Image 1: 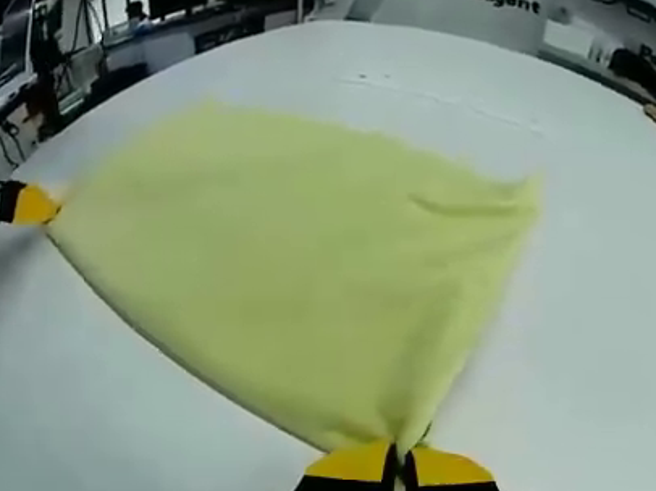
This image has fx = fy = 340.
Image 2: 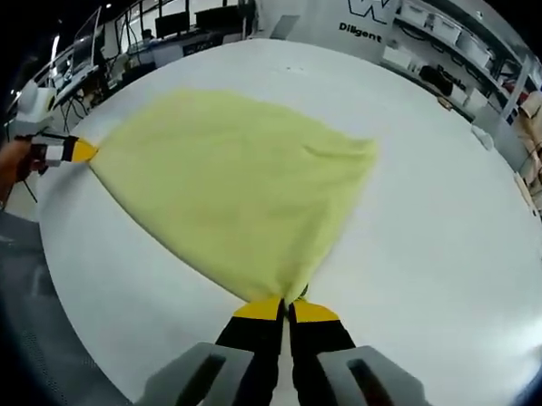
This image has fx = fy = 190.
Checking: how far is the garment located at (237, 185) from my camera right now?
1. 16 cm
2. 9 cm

1

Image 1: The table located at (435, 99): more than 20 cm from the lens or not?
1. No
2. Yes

2

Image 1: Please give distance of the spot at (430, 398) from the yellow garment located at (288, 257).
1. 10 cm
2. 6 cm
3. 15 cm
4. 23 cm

1

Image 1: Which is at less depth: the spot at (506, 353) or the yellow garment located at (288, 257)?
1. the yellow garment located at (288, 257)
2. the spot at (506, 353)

2

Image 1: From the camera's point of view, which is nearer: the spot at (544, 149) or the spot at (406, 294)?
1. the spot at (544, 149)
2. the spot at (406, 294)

2

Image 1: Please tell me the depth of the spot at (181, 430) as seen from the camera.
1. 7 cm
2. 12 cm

2

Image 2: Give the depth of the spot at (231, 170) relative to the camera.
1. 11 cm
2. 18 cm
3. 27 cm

2

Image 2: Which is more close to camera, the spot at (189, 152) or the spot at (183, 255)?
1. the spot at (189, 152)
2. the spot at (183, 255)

2

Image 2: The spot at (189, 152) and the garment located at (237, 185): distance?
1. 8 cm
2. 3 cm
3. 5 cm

1

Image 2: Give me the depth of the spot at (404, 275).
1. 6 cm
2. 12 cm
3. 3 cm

2

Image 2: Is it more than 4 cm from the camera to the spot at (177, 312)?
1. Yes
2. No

1

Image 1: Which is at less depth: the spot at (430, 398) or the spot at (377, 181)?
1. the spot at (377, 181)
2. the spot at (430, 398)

2

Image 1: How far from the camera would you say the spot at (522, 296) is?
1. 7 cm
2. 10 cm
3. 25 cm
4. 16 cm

4

